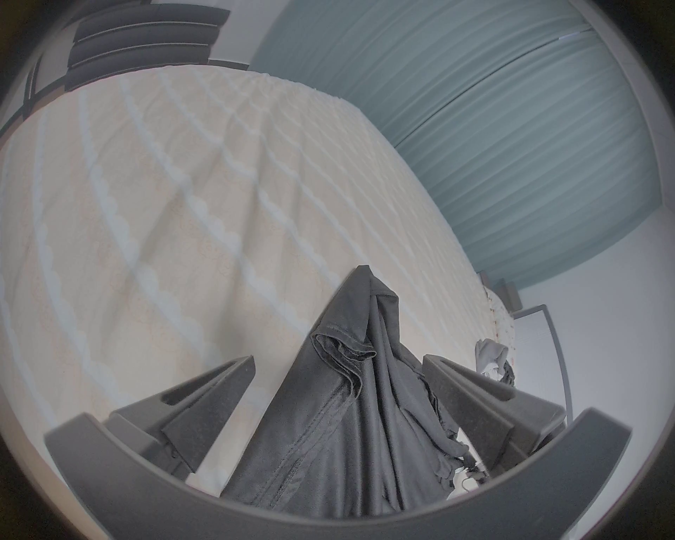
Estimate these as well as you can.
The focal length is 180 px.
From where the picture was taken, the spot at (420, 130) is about 101.7 centimeters away.
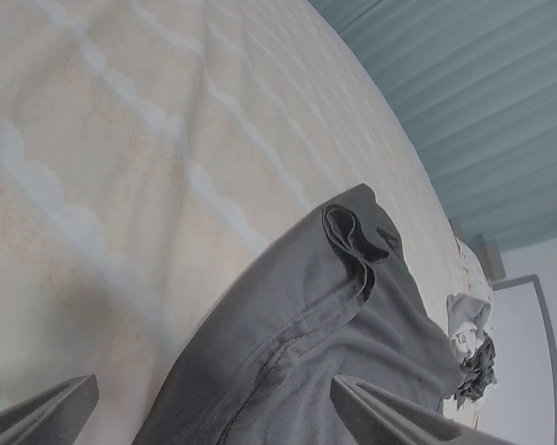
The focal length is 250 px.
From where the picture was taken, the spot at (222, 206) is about 14.4 centimeters away.
